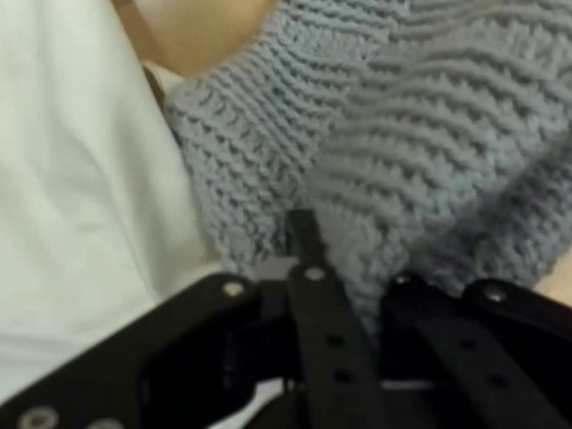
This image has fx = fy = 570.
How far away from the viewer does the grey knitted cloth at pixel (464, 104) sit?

roughly 13.5 centimetres

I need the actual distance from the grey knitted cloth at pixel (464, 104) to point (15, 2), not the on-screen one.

roughly 18.9 centimetres

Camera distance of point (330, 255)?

roughly 13.8 centimetres

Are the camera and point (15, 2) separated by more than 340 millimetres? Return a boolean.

false

